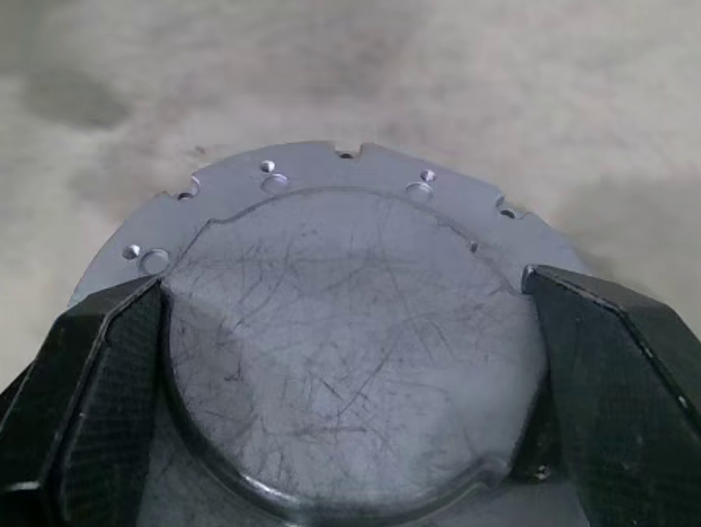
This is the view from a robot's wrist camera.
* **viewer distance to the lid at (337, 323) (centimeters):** 9.7
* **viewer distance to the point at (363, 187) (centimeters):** 11.7
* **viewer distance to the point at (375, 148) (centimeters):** 12.4
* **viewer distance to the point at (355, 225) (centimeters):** 10.8
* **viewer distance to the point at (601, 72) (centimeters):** 17.7
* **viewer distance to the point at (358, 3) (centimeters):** 20.9
